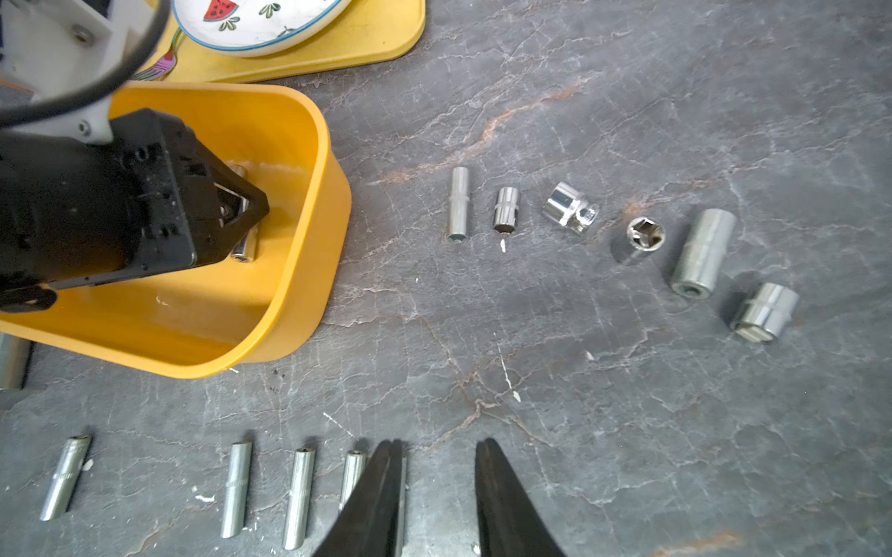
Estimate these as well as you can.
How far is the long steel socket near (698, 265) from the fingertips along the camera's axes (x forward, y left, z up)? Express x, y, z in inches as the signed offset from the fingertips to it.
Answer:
(3.1, -5.7, 2.2)
